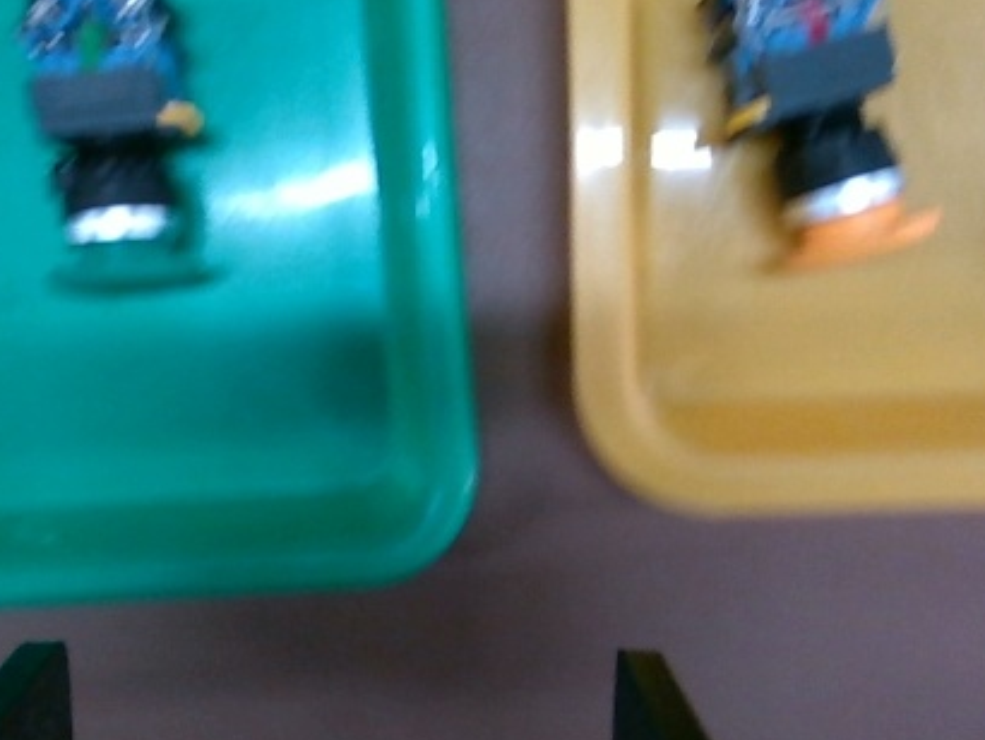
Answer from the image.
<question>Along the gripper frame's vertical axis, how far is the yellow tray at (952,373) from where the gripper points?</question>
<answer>It's 3.8 cm up.</answer>
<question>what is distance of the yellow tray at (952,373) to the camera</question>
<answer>I'd say 25.9 cm.</answer>
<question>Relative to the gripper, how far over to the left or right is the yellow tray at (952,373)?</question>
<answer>16.3 cm right, roughly.</answer>
